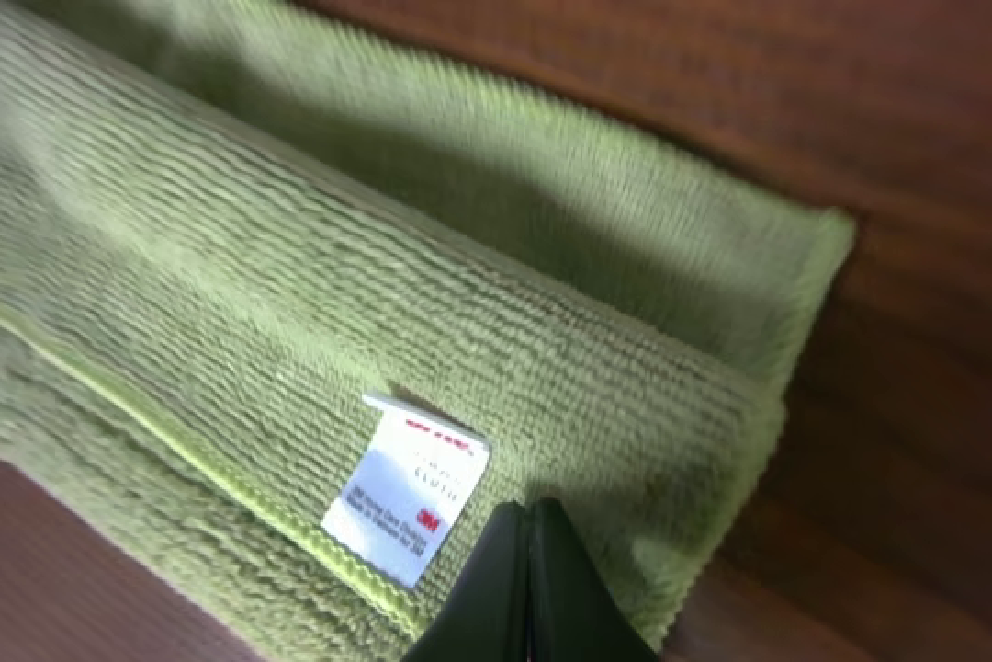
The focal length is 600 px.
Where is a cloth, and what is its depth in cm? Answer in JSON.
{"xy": [281, 219], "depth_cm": 10.2}
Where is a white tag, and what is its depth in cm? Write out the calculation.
Position in the image: (397, 506)
Endpoints: (355, 470), (457, 518)
Apparent span = sqrt((457 - 355)^2 + (518 - 470)^2) = 113 px
Real span ≈ 2.0 cm
Distance from the camera = focal length * real span / apparent span = 600 * 2.0 / 113 = 10.6 cm
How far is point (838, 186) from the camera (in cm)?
9.6
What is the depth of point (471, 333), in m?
0.094
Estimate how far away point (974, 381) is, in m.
0.091
